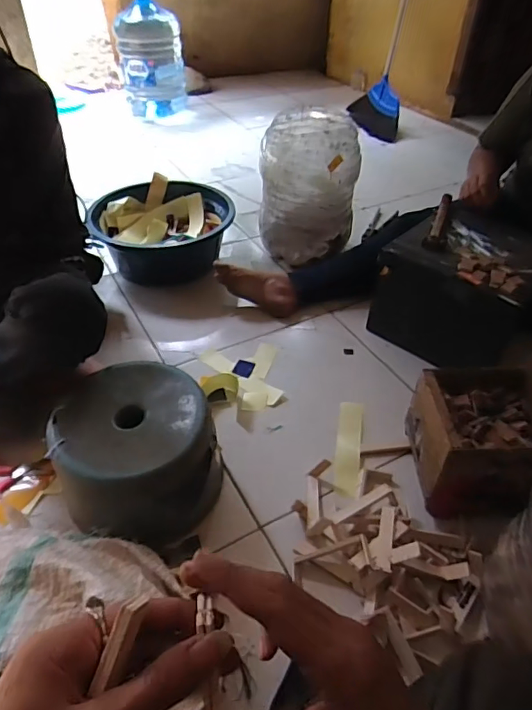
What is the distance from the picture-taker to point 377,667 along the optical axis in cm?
24.8

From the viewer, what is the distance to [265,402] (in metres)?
0.96

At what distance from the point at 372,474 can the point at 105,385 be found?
453mm

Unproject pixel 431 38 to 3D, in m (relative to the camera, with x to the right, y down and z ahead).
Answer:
(0.600, -1.151, 1.828)

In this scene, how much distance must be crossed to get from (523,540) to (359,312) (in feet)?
2.09

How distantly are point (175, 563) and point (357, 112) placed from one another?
72.87 inches

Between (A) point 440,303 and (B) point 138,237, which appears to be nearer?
(A) point 440,303

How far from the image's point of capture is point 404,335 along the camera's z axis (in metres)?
0.98

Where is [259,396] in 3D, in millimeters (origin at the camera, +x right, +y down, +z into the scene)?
(-13, 79, 963)

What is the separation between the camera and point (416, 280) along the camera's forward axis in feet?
3.03

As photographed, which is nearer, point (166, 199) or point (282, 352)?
point (282, 352)

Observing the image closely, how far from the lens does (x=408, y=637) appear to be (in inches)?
25.31

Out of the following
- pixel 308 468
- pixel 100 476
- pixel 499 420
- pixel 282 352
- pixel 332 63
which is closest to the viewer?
pixel 100 476

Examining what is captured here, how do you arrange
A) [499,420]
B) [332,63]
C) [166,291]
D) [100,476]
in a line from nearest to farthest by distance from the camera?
[100,476], [499,420], [166,291], [332,63]

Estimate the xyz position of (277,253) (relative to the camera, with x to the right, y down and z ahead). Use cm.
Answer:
(3.1, -26.0, 129.5)

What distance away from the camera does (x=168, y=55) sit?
1864 millimetres

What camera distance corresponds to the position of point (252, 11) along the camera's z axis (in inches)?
86.55

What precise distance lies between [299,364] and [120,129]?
1.44 m

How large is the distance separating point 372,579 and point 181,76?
6.370 ft

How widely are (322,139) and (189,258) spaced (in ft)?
1.32

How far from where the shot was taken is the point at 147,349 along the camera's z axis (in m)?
1.07

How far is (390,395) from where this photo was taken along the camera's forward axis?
0.95 m

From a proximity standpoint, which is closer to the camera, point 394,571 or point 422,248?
point 394,571
